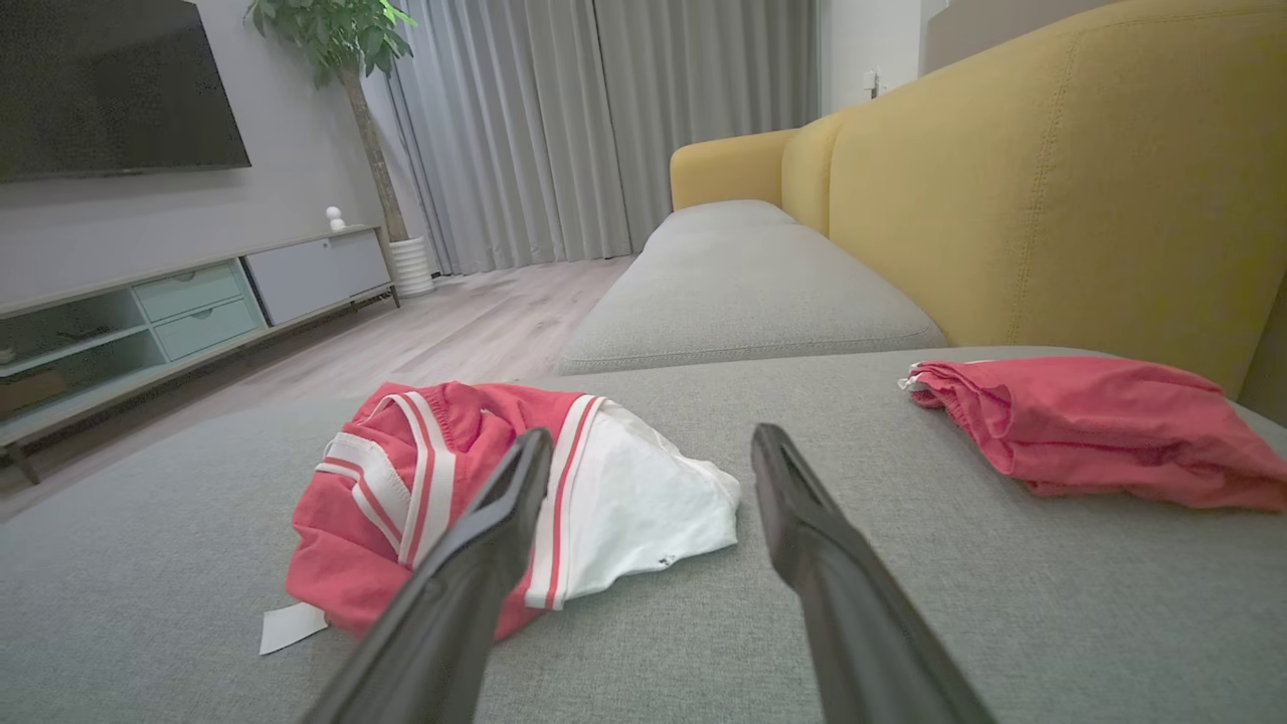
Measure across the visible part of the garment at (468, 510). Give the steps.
True size ≈ 22.2 cm
Opposite edges: (298, 506), (734, 518)
Size in the image = √((734 − 298)² + (518 − 506)²) = 436 px
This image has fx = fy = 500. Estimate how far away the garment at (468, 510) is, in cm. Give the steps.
Depth = focal length × true size ÷ size in the image = 500 × 22.2 ÷ 436 = 25.5 cm
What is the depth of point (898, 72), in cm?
166.2
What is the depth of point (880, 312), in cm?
66.7
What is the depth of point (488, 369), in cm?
173.0
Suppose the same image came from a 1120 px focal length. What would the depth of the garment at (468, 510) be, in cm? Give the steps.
Depth = focal length × true size ÷ size in the image = 1120 × 22.2 ÷ 436 = 57.0 cm
